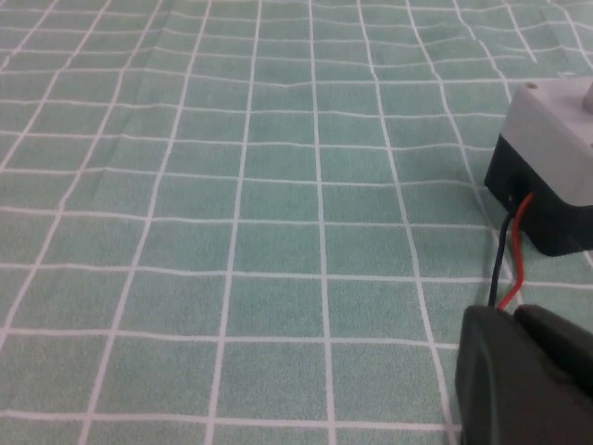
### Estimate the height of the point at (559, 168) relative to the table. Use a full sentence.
Relative to the table, the height of the point at (559, 168) is 1.8 in.

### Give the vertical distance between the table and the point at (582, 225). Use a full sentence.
The point at (582, 225) is 0.8 in above the table.

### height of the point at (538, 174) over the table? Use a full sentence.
The point at (538, 174) is 1.3 in above the table.

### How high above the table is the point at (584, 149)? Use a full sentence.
Measured up from the table, the point at (584, 149) is at 2.4 in.

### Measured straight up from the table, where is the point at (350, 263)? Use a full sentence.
Measured up from the table, the point at (350, 263) is at 0.0 in.

